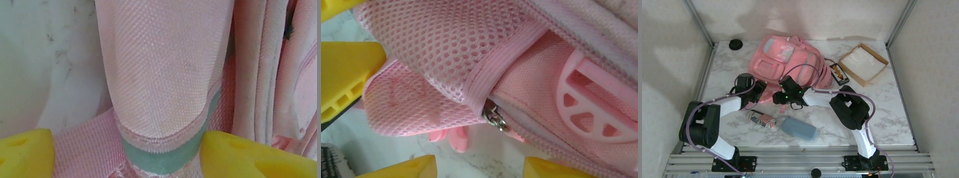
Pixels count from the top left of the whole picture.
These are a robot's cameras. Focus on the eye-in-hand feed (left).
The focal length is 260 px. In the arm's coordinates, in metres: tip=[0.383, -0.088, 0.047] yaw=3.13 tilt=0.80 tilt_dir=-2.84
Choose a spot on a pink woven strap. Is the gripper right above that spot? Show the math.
Pink woven strap: at (169, 37)
Where the gripper would land: (127, 143)
Error right in the image ≈ -0.003 m
Error up in the image ≈ 0.043 m
Image right, in the arm's axes = (cos(yaw), sin(yaw)) = (cos(3.13), sin(3.13)) = (-1.000, 0.012)
Image up, in the arm's axes = (-sin(yaw), cos(yaw)) = (-0.012, -1.000)
Move = error right × image right + error up × image up = -0.003 × (-1.000, 0.012) + 0.043 × (-0.012, -1.000) = (0.002, -0.043) m
Target = tip + move = (0.383, -0.088) + (0.002, -0.043) = (0.385, -0.131) m
Distance to move = √(0.002² + (-0.043)²) = 0.043 m
Lined up (within 0.02 m)? 0.043 ≥ 0.02, so no
